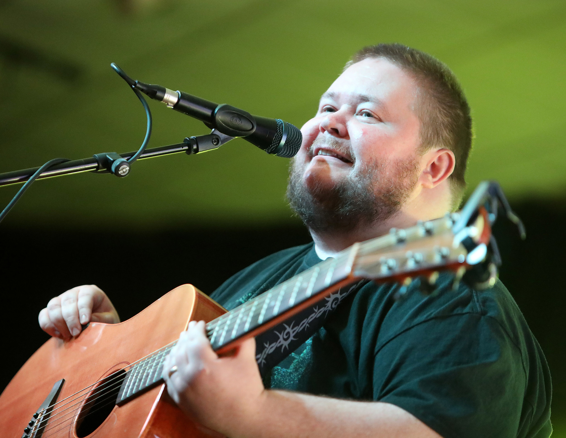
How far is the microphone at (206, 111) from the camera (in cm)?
296.1
